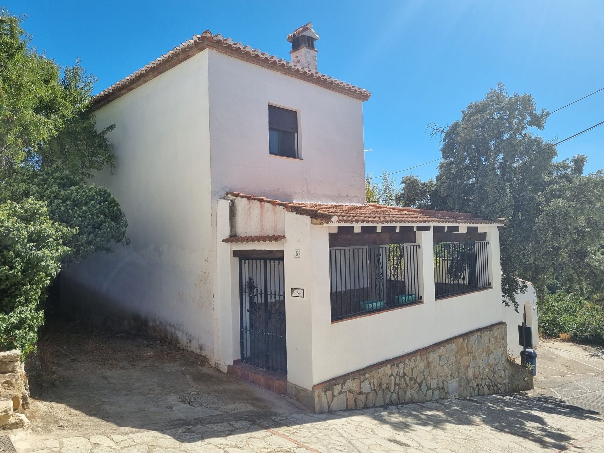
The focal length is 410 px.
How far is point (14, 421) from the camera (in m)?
4.418
